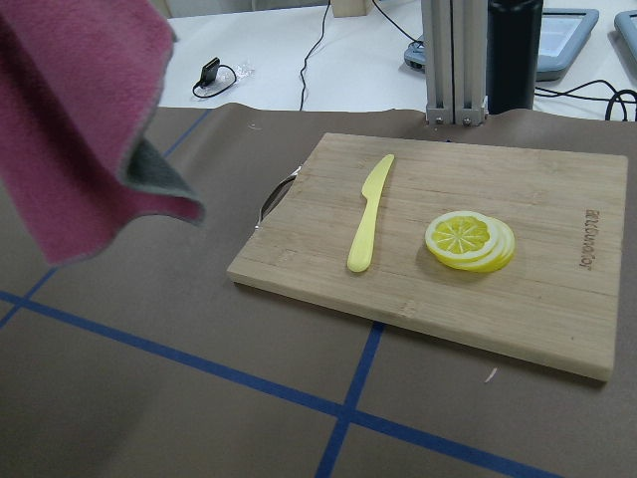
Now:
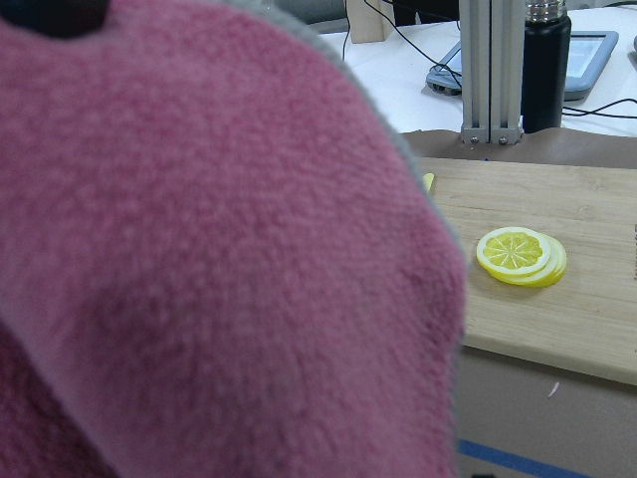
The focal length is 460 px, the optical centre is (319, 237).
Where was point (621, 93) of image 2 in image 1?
[596, 74]
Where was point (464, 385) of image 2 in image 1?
[403, 370]
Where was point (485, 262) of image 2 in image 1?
[432, 246]
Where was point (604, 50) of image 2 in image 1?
[583, 28]
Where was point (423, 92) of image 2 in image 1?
[401, 69]
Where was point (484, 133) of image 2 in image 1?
[448, 114]
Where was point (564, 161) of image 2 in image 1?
[526, 144]
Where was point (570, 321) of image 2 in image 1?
[512, 307]
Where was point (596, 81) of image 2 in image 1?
[574, 61]
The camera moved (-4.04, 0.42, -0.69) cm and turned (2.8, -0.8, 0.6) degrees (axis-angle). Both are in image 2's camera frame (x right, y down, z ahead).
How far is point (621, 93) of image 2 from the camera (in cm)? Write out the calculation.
Same point in image 1: (596, 74)
Lens distortion: small
Without the rotation = (596, 74) rotated by (-2.8, 0.8, -0.6) degrees = (599, 95)
Shift in x = 599 - 621 = -22 px
Pixels from centre = 599 - 319 = 280 px
Depth = (focal length · move right - pixels from centre · move ahead) / shift = (460 · (-4.04) - 280 · (-0.69)) / (-22) = (-1858.4 - (-193.2)) / (-22) = -1665.2 / (-22) = 75.7 cm
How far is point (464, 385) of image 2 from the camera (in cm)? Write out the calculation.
Same point in image 1: (403, 370)
Lens distortion: small
Without the rotation = (403, 370) rotated by (-2.8, 0.8, -0.6) degrees = (413, 394)
Shift in x = 413 - 464 = -51 px
Pixels from centre = 413 - 319 = 94 px
Depth = (focal length · move right - pixels from centre · move ahead) / shift = (460 · (-4.04) - 94 · (-0.69)) / (-51) = (-1858.4 - (-64.86)) / (-51) = -1793.54 / (-51) = 35.2 cm
